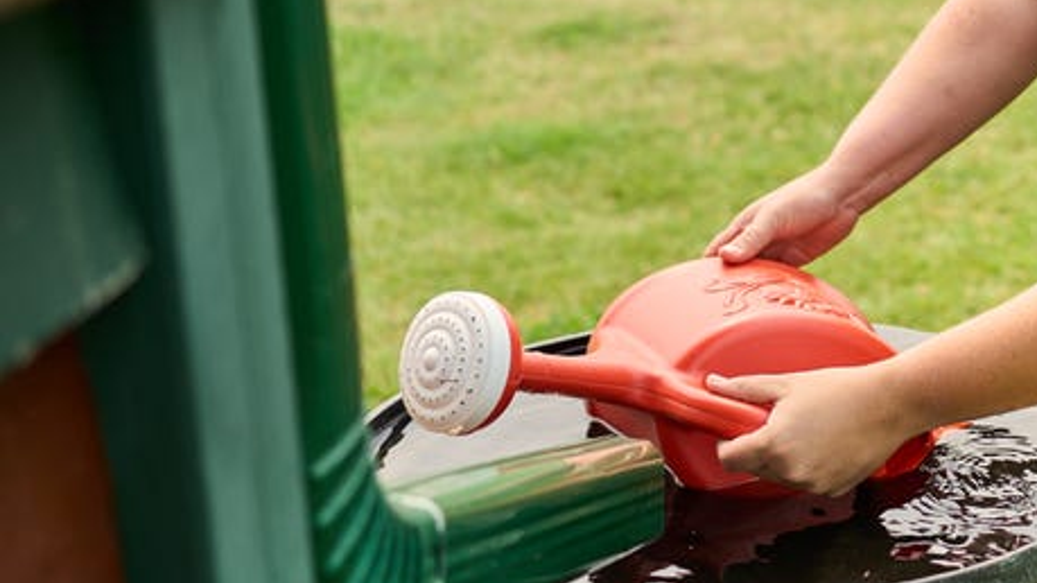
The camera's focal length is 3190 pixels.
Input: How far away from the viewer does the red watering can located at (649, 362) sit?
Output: 95.6 inches
